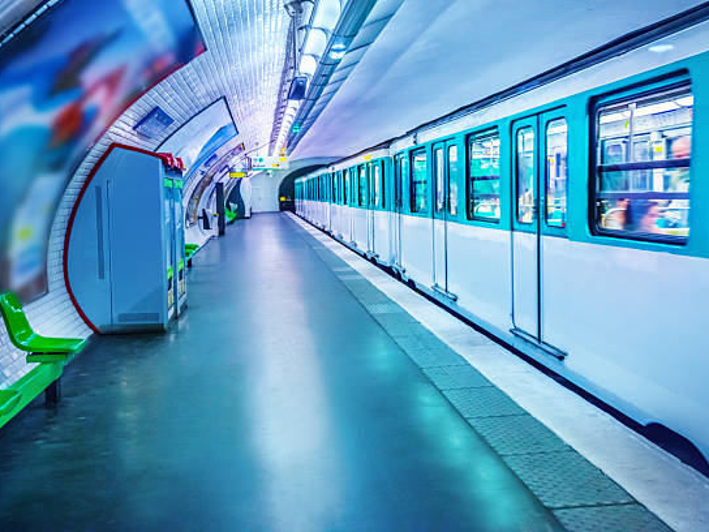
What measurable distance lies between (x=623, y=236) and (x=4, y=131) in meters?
4.00

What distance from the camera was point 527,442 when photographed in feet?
12.0

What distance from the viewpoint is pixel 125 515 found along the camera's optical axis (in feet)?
9.59

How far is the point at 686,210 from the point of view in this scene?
11.7ft

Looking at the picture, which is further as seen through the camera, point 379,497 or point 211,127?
point 211,127

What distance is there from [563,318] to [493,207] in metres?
1.90

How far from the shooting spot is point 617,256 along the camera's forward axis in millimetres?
4182

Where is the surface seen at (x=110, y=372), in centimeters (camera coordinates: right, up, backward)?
(-198, -86, -542)

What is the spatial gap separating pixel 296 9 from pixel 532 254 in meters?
2.77

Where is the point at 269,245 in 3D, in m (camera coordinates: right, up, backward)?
(-2.36, 0.56, -18.44)

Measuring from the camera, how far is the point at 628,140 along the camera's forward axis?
4.13 meters

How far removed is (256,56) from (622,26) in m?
4.26

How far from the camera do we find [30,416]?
4278 mm

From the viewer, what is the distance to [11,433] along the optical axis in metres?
3.97

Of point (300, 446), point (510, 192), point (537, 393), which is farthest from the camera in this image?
point (510, 192)

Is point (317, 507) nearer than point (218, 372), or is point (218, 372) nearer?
point (317, 507)

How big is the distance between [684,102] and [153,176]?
507cm

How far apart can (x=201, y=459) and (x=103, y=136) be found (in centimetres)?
417

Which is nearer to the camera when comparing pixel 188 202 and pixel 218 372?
pixel 218 372

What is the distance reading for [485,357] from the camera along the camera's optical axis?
5591mm

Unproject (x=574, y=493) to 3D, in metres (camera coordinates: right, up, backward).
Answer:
(1.00, -1.03, -3.02)

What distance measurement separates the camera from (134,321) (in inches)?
275

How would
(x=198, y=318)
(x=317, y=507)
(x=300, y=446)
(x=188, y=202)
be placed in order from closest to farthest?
(x=317, y=507) → (x=300, y=446) → (x=198, y=318) → (x=188, y=202)
